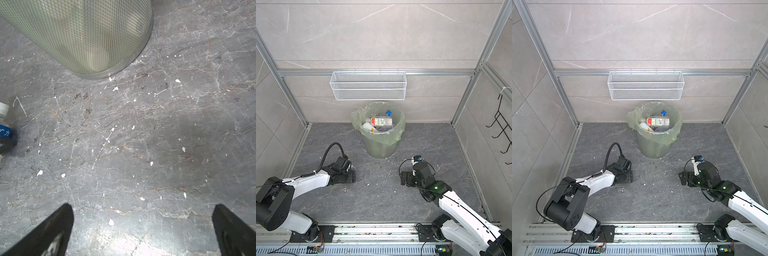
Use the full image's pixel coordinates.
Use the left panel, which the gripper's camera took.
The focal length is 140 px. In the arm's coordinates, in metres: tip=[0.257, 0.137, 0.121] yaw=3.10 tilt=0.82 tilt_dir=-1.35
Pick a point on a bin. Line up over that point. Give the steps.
Bin: pixel (84, 33)
Going straight down, the gripper lands at: (164, 193)
Gap right in the picture ≈ -0.080 m
Gap up in the picture ≈ 0.186 m
Picture right, in the arm's axes = (cos(yaw), sin(yaw)) = (cos(3.10), sin(3.10)) = (-0.999, 0.042)
Picture up, in the arm's axes = (-sin(yaw), cos(yaw)) = (-0.042, -0.999)
Move = gap right × picture right + gap up × picture up = -0.080 × (-0.999, 0.042) + 0.186 × (-0.042, -0.999) = (0.072, -0.189) m
New position = tip + move = (0.257, 0.137) + (0.072, -0.189) = (0.329, -0.052) m
Length of the move = √(0.072² + (-0.189)²) = 0.202 m
Already lined up (within 0.02 m)? 0.202 ≥ 0.02, so no
